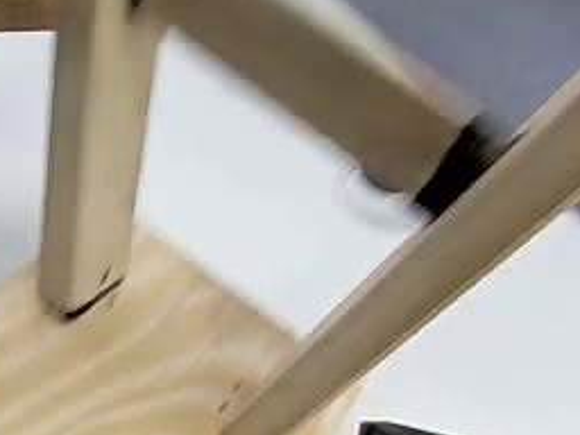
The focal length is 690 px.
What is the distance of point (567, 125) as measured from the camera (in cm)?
15.0

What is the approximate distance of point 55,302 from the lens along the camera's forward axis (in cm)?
24.2

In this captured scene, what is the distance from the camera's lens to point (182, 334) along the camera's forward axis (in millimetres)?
257

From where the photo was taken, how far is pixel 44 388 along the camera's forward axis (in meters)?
0.218

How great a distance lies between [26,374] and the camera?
22.0 centimetres

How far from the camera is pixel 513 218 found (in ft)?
0.534

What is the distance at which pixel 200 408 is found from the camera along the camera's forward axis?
23.3 centimetres

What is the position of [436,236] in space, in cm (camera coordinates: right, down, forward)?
(3.4, 0.5, 17.4)

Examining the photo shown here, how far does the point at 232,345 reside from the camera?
26.2 cm

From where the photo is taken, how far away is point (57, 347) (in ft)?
0.763
